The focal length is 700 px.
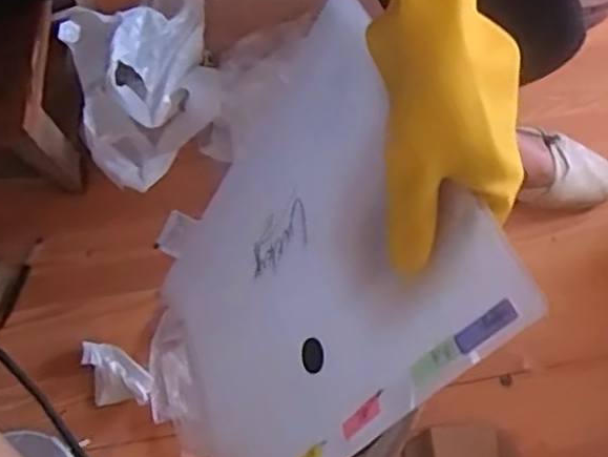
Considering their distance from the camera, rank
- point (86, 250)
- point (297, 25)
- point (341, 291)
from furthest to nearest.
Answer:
1. point (86, 250)
2. point (297, 25)
3. point (341, 291)

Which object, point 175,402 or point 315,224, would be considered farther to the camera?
point 175,402

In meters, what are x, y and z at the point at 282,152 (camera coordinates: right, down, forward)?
(-0.015, -0.055, 0.506)

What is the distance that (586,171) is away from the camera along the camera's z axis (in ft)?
2.574

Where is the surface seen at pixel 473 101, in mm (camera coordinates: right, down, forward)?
(82, -62, 343)

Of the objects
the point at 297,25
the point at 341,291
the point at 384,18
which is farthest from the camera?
the point at 297,25

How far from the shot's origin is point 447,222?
37.4cm

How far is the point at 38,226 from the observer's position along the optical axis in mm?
779

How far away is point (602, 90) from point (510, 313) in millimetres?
602

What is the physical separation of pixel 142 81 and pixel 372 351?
411 mm

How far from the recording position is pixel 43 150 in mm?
653

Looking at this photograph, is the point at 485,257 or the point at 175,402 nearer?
the point at 485,257

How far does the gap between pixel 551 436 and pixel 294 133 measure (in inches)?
18.14

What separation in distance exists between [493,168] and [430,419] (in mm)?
426

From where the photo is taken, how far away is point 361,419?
41.4 centimetres

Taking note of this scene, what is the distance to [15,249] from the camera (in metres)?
0.765

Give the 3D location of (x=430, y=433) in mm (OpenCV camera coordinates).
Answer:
(128, 208, 707)

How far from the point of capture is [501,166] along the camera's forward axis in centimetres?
35.5

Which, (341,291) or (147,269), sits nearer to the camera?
(341,291)

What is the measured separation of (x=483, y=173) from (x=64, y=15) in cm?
50.4

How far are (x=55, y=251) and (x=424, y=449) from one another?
45.2 cm

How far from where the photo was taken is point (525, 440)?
2.391 feet

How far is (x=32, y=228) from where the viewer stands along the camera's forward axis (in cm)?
77.8
